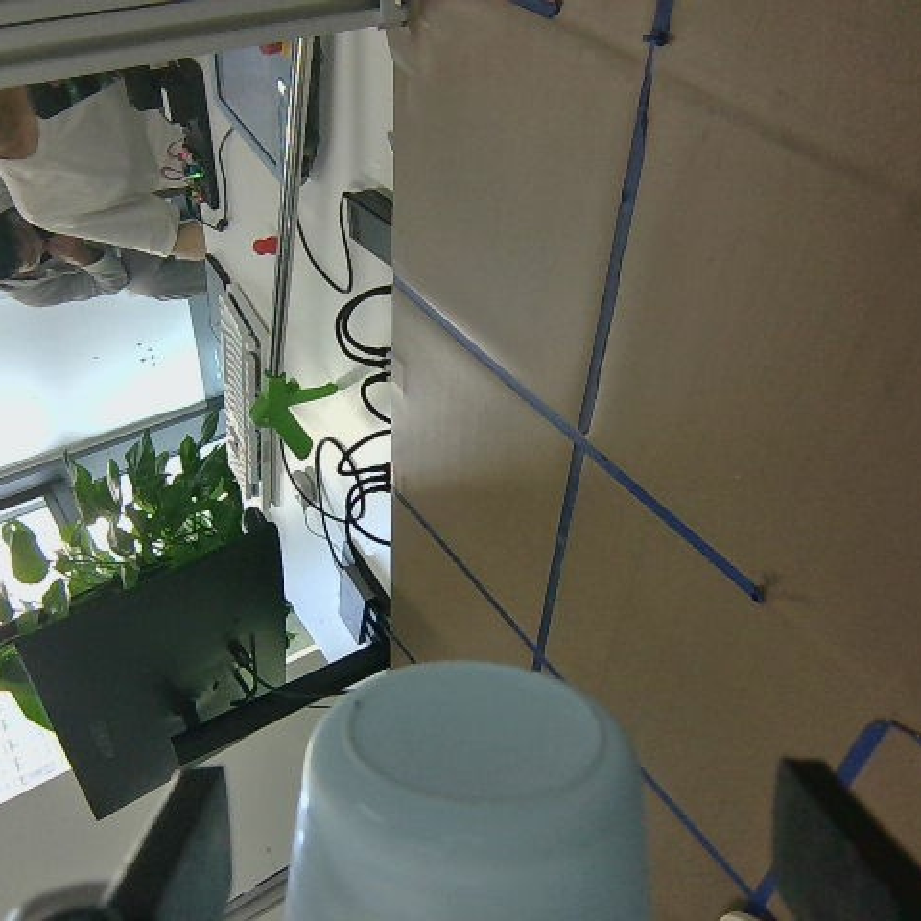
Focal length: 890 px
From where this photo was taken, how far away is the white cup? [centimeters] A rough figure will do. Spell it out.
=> Fourteen centimetres
